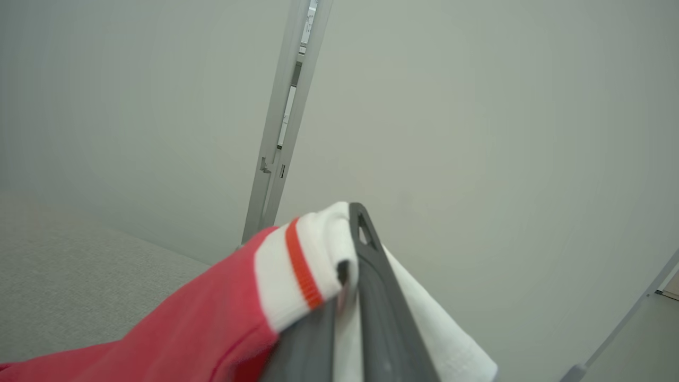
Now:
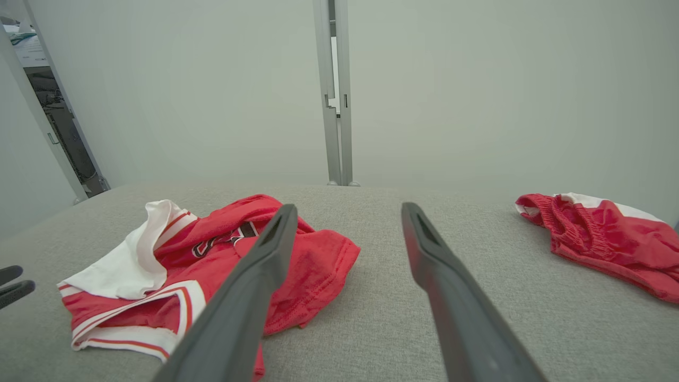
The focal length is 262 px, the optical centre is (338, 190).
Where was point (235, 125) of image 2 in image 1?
[153, 151]
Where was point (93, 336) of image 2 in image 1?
out of view
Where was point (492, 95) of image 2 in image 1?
[423, 217]
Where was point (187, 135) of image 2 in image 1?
[95, 141]
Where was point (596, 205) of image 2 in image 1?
out of view
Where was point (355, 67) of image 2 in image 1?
[301, 143]
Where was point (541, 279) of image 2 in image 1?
out of view
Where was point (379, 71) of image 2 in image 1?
[323, 156]
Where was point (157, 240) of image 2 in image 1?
out of view
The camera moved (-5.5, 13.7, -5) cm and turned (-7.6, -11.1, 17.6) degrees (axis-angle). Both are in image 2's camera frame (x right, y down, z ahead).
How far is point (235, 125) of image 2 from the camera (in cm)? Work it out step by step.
Match in image 1: (153, 151)
Lens distortion: small
Without the rotation = (153, 151) rotated by (7.6, 11.1, -17.6) degrees = (211, 167)
Shift in y = 167 - 125 = 42 px
Pixels from centre = 167 - 190 = -23 px
Depth = (focal length * move down - pixels from centre * move ahead) / shift = (262 * 13.7 - (-23) * (-5)) / 42 = (3589.4 - 115) / 42 = 3474.4 / 42 = 82.7 cm
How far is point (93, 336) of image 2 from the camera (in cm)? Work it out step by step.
Match in image 1: out of view, so can't triangulate
Estimated depth ≈ 23.4 cm
